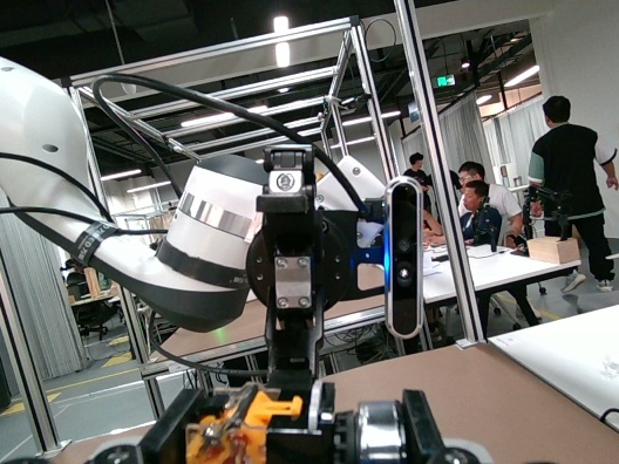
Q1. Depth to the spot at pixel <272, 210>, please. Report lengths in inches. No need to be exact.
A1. 7 in.

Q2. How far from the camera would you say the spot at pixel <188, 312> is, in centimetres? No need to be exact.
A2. 39 cm.

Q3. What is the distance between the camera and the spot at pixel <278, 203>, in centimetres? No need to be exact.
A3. 18 cm.

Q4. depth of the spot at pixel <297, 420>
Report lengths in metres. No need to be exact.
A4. 0.13 m.

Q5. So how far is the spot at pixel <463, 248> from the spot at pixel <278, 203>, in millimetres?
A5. 1154 mm.

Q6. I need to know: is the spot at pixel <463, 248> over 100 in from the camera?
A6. No.

